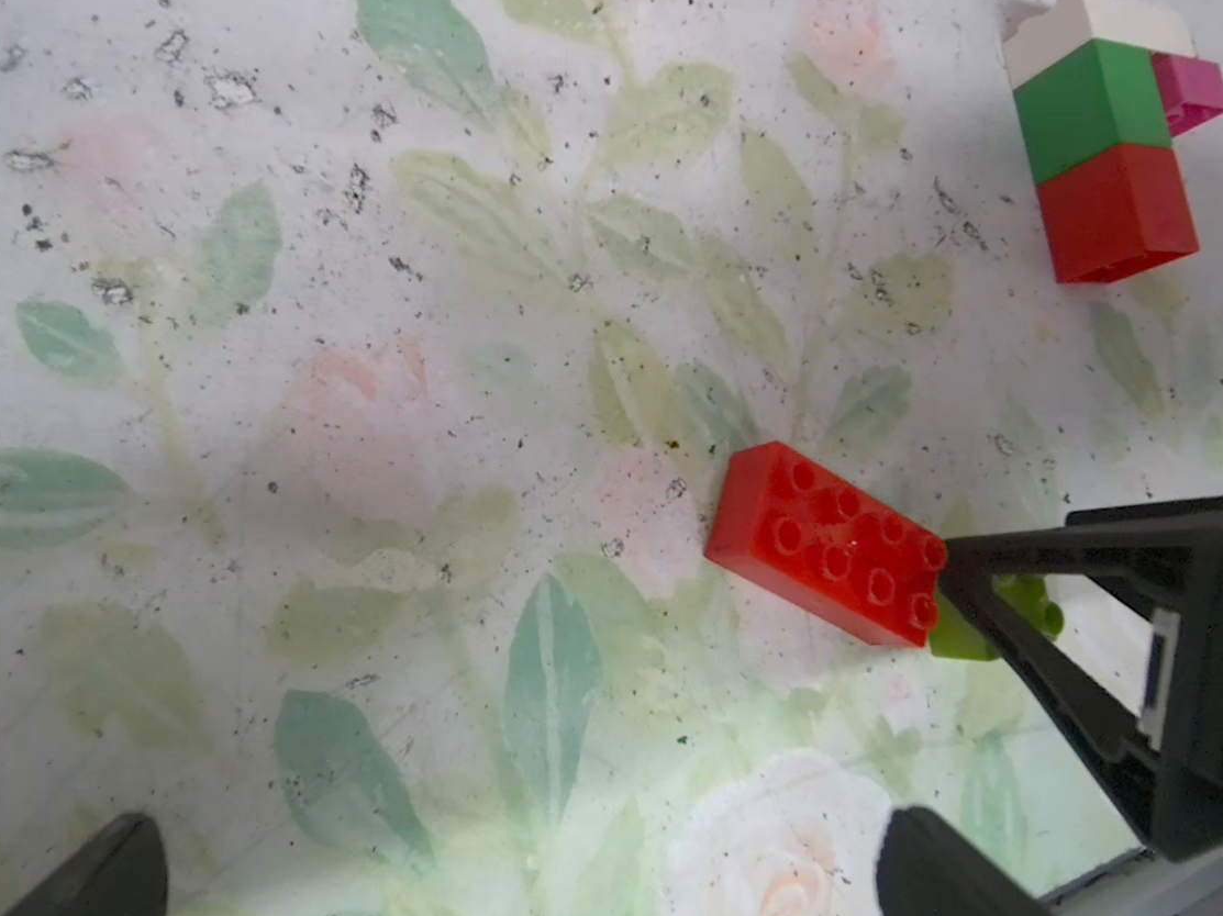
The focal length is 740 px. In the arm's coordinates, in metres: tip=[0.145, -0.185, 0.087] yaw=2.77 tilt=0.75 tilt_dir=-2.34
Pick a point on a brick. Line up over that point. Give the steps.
Brick: pixel (808, 536)
Where the gripper would land: (411, 748)
Error right in the image: about 0.103 m
Error up in the image: about 0.047 m
Image right, in the arm's axes = (cos(yaw), sin(yaw)) = (cos(2.77), sin(2.77)) = (-0.932, 0.363)
Image up, in the arm's axes = (-sin(yaw), cos(yaw)) = (-0.363, -0.932)
Move = error right * image right + error up * image up = 0.103 * (-0.932, 0.363) + 0.047 * (-0.363, -0.932) = (-0.113, -0.006) m
Goal = tip + move = (0.145, -0.185) + (-0.113, -0.006) = (0.032, -0.191) m
Length of the move = sqrt((-0.113)^2 + (-0.006)^2) = 0.113 m
Lined up already (within 0.02 m)? 0.113 >= 0.02, so no
